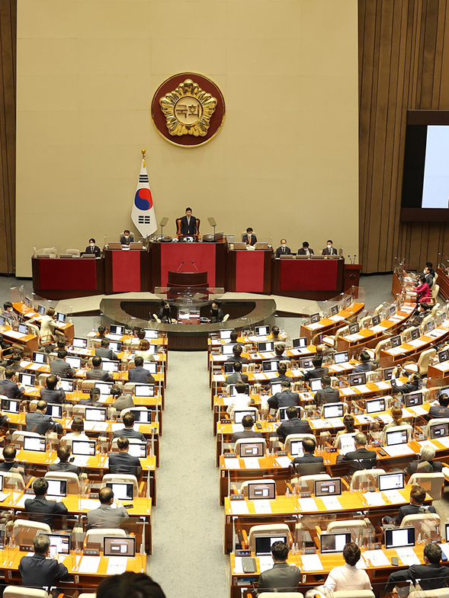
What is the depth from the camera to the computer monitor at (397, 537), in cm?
762.1
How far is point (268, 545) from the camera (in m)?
7.496
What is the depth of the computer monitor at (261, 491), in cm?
863.3
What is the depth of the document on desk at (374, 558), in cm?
739.5
